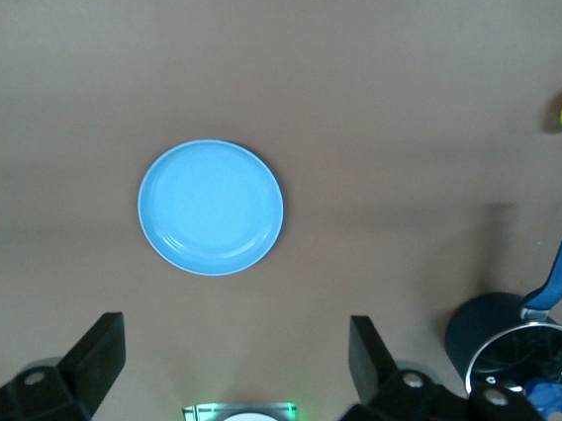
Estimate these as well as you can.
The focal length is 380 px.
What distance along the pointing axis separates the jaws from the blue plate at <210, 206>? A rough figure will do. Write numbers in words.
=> thirty-eight centimetres
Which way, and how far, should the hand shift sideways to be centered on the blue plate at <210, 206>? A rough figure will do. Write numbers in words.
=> left: six centimetres
